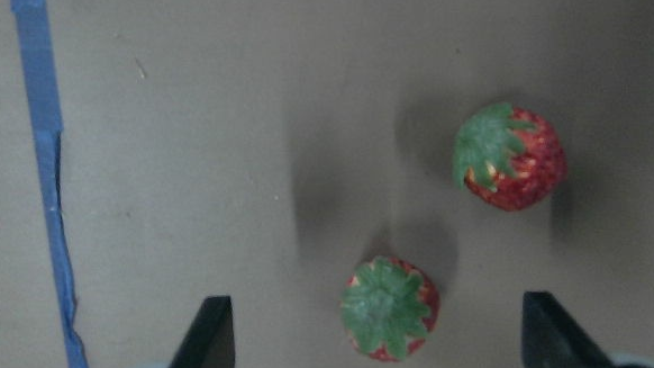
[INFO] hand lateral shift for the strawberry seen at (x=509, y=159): right 3.7 centimetres
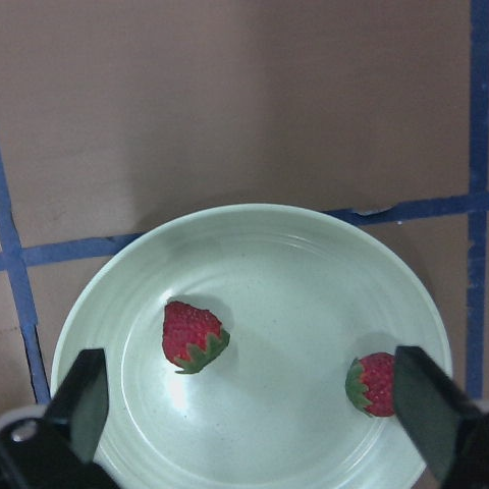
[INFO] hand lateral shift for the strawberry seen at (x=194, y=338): left 2.2 centimetres
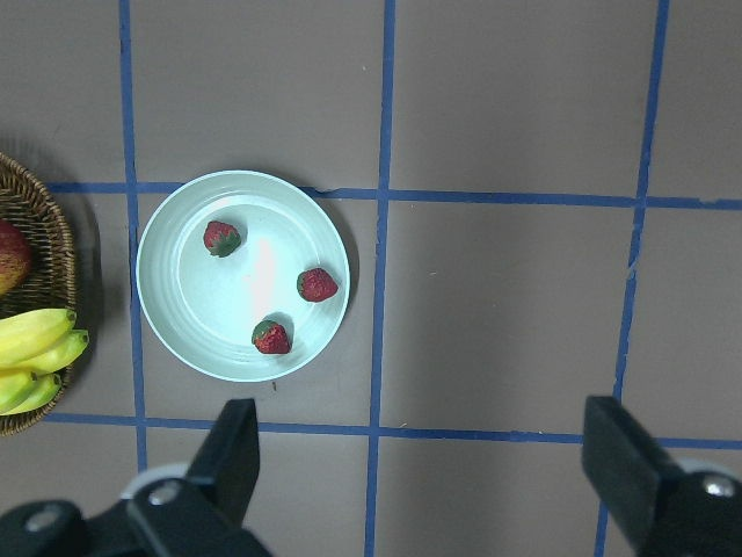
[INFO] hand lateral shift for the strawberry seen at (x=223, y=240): left 15.9 centimetres
